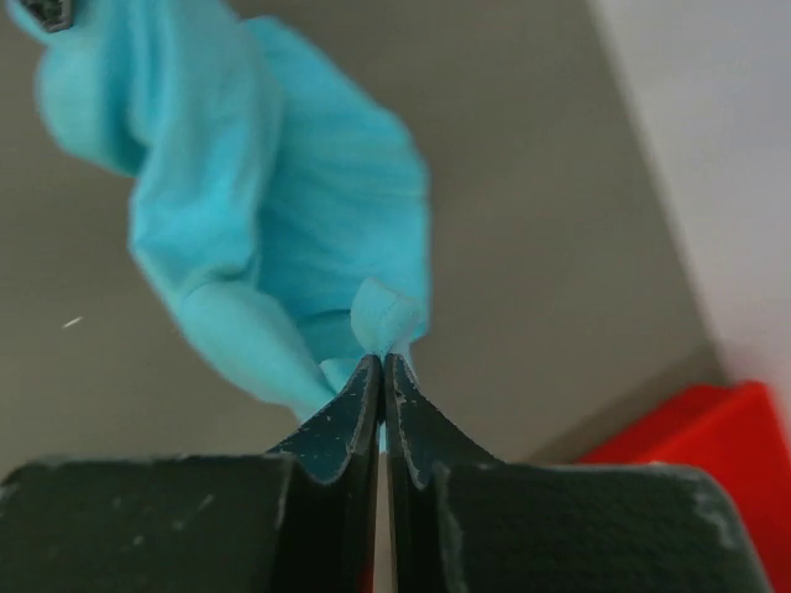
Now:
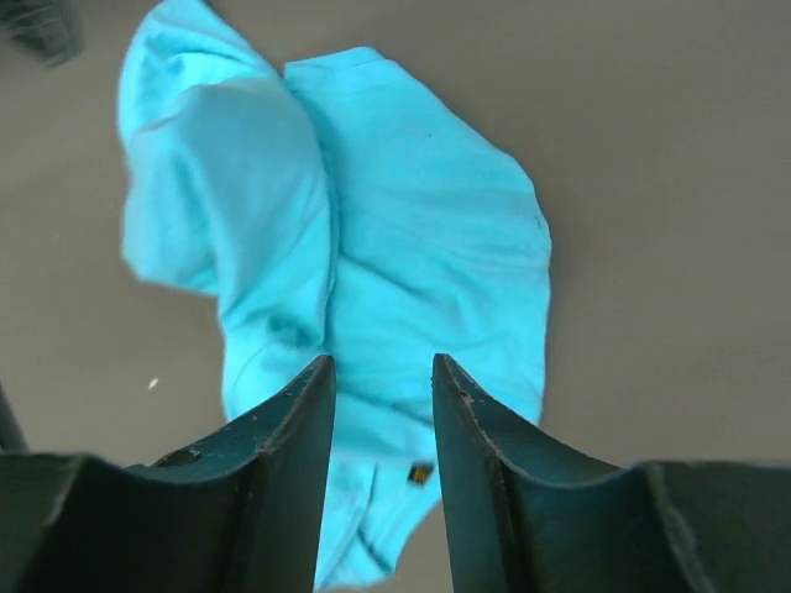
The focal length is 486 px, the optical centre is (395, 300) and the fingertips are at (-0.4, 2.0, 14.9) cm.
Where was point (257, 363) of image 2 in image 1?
[198, 295]
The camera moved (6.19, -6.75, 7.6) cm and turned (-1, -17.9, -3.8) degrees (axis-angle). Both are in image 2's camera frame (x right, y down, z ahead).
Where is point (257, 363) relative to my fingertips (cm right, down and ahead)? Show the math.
In image 1: (198, 295)
Lens distortion: small
Without the rotation = (198, 295) rotated by (1, 17.9, 3.8) degrees = (360, 280)
Shift in x = 360 - 257 = 103 px
Pixels from centre = 360 - 395 = -35 px
Depth = (focal length * move right - pixels from centre * move ahead) / shift = (486 * 6.19 - (-35) * 7.6) / 103 = (3008.34 - (-266)) / 103 = 3274.34 / 103 = 31.8 cm
Right of the camera = (x - centre x) * depth / focal length = (257 - 395) * 31.8 / 486 = -9.0 cm
Down from the camera = (y - centre y) * depth / focal length = (363 - 300) * 31.8 / 486 = 4.1 cm
From the fingertips = (right, down, depth) - fingertips = (-9.0, 4.1, 31.8) - (-0.4, 2.0, 14.9) = (-8.6, 2.1, 16.9) cm
Is that point where the fingertips would close? no
